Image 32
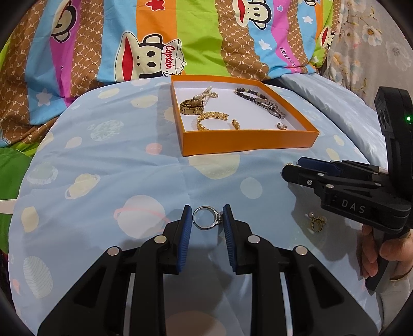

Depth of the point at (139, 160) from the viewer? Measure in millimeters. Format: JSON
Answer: {"answer_mm": 160}
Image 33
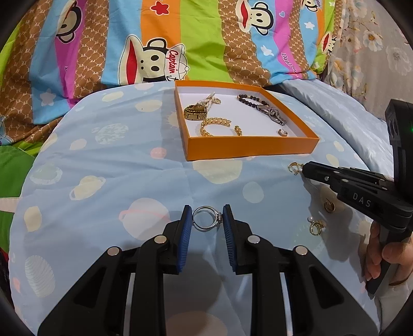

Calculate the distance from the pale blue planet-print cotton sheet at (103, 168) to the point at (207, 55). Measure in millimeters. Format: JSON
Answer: {"answer_mm": 477}
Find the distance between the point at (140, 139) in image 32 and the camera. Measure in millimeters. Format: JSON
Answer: {"answer_mm": 182}
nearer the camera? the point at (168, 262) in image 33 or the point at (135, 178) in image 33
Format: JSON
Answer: {"answer": "point at (168, 262) in image 33"}
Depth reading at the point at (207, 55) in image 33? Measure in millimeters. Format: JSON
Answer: {"answer_mm": 428}
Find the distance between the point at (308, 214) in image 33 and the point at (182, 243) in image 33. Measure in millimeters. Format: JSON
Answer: {"answer_mm": 143}
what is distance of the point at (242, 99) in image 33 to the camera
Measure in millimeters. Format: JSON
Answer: {"answer_mm": 314}
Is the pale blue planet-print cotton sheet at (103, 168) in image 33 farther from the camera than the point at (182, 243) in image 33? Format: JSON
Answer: {"answer": true}
